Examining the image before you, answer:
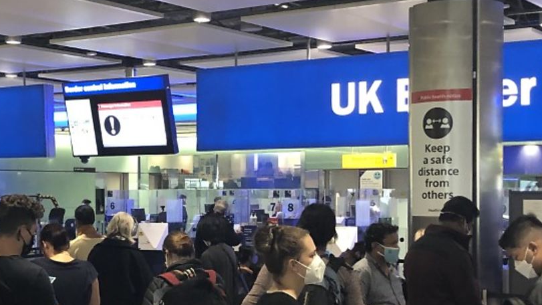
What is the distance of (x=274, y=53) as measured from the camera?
1127cm

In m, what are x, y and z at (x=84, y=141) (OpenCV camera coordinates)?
(-2.02, -0.13, 9.96)

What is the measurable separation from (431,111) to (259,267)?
6.13ft

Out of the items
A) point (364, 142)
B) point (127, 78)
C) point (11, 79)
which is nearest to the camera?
point (364, 142)

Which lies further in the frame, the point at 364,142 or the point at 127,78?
the point at 127,78

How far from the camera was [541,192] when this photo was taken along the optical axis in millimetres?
7683

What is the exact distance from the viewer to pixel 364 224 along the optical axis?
9810 mm

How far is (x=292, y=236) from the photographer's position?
4.06 meters

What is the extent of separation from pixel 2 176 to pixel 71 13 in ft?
44.5

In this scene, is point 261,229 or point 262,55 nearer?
point 261,229

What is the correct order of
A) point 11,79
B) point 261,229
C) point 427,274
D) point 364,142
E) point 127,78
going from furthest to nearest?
point 11,79 → point 127,78 → point 364,142 → point 261,229 → point 427,274

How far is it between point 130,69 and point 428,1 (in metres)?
5.83

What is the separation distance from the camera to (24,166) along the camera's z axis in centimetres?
2130

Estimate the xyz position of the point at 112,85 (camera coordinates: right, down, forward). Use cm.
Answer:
(-165, -70, 964)

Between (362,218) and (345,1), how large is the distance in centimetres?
264

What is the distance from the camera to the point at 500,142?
23.0 ft

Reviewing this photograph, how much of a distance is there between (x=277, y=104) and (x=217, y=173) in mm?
5690

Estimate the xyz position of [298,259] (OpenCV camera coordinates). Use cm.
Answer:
(12, 46, 402)

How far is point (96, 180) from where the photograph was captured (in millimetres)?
22566

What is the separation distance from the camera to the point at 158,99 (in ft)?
30.9

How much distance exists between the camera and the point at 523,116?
7.51 m

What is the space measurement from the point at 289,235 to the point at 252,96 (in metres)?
4.85
